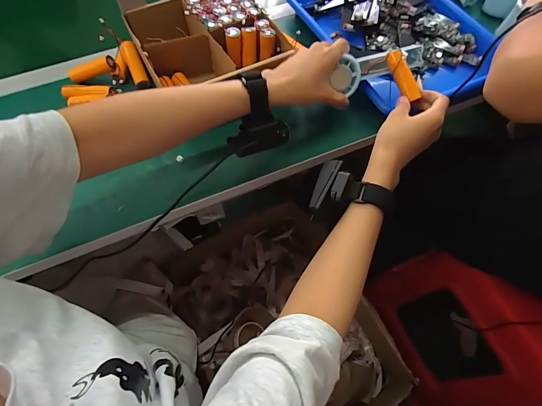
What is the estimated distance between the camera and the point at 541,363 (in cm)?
50.5

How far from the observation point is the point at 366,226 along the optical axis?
1.115ft

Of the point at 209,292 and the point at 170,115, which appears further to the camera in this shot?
the point at 209,292

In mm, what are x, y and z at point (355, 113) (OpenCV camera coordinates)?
(124, -132, 466)

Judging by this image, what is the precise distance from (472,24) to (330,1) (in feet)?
0.79

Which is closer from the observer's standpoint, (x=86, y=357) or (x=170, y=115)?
(x=86, y=357)

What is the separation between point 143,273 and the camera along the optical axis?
672mm

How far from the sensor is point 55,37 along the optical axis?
1.13 m

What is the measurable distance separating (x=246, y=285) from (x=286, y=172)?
1.566ft

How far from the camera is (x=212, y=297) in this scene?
33.03 inches

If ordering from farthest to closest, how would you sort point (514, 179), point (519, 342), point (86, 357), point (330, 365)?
point (519, 342), point (514, 179), point (330, 365), point (86, 357)

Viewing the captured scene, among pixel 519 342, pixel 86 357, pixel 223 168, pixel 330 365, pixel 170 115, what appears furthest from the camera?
pixel 519 342

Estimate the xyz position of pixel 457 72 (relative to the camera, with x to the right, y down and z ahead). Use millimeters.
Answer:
(298, -209, 508)

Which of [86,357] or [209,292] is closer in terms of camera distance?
[86,357]

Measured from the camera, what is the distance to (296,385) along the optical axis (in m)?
0.23

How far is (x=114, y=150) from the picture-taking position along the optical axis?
311 mm

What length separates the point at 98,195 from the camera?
1.350 ft

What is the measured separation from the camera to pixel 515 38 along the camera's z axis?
317mm

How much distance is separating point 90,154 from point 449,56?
1.755ft

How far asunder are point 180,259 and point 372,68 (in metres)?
0.60

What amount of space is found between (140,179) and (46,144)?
0.16m

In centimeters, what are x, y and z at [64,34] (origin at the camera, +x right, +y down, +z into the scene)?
(-73.5, -59.9, 113.2)
